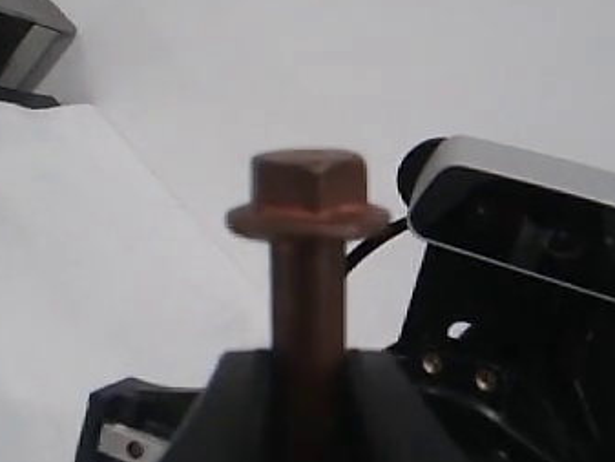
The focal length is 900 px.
camera depth of the bolt at [302, 252] (centimeters):
10.6
the point at [104, 30] z distance from camera (centimeters):
84.9
nearest to cam (the point at [393, 377]|the point at [612, 260]):
point at [393, 377]
the point at [243, 450]-the point at [449, 251] closer to camera:
point at [243, 450]
